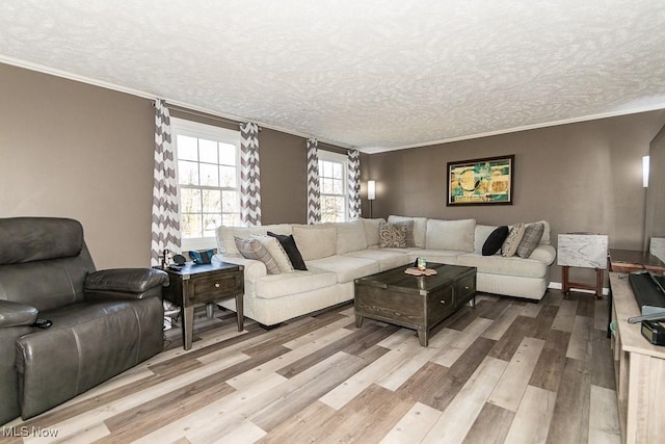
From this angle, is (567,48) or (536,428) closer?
(536,428)

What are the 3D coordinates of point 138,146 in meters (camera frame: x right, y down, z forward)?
(-1.94, -0.76, 3.09)

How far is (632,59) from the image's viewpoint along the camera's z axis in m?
2.39

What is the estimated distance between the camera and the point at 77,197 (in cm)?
273

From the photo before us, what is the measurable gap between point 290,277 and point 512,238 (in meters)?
2.81

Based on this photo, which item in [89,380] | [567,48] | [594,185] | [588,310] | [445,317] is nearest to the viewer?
[89,380]

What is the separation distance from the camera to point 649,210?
2914 mm

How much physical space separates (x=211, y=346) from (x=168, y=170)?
1.84 metres

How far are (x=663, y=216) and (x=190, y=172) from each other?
4173 mm

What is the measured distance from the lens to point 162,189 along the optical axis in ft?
10.4

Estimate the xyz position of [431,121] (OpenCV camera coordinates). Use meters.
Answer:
(1.30, -1.32, 4.06)

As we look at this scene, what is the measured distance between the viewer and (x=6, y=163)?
2396 millimetres

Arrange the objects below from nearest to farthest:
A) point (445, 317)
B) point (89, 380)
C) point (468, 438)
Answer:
point (468, 438) → point (89, 380) → point (445, 317)

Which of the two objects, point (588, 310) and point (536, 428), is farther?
point (588, 310)

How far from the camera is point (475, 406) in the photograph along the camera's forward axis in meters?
1.75

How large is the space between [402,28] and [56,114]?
286 centimetres

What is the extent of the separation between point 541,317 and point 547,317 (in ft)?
0.16

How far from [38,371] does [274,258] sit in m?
1.79

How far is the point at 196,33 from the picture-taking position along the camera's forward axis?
6.62 feet

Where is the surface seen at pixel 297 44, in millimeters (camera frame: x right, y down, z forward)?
(-242, -1237, 2154)

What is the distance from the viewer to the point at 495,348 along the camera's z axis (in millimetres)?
2455

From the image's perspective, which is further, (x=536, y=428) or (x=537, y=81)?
(x=537, y=81)

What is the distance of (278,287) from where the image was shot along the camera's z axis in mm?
2869
